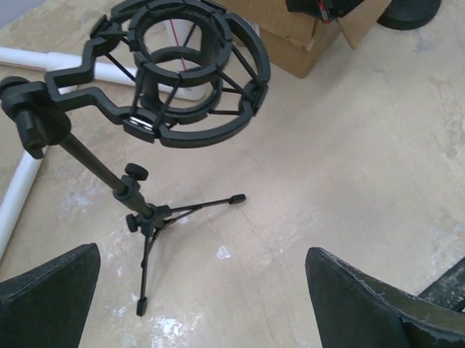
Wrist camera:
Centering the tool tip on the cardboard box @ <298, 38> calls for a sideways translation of 0.105 m right.
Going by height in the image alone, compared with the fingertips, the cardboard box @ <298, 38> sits higher.
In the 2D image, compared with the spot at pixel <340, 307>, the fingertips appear higher.
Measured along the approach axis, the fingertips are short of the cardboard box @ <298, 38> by 0.348 m.
